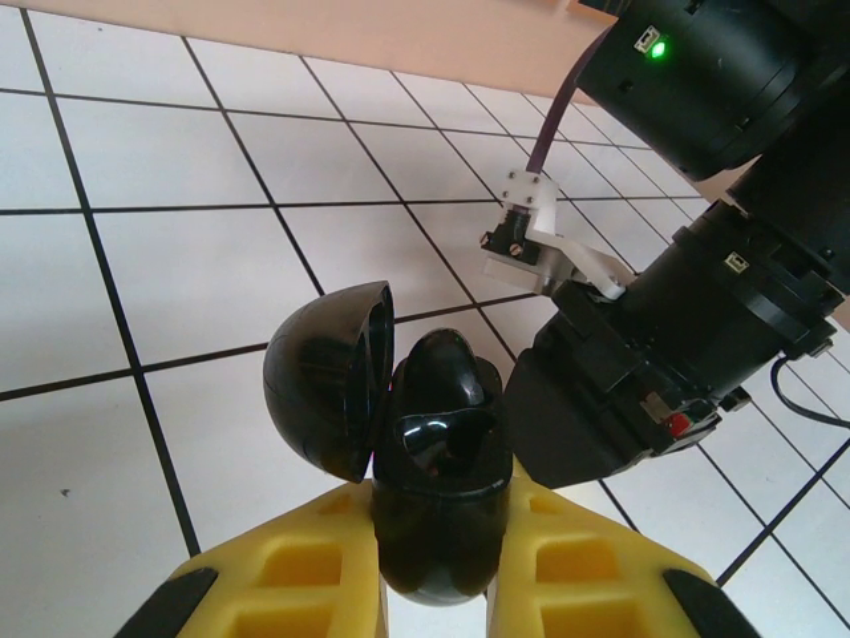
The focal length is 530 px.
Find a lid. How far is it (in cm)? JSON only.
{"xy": [328, 355], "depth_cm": 7.3}
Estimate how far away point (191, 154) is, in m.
0.32
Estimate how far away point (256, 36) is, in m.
0.44
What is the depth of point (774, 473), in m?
0.36
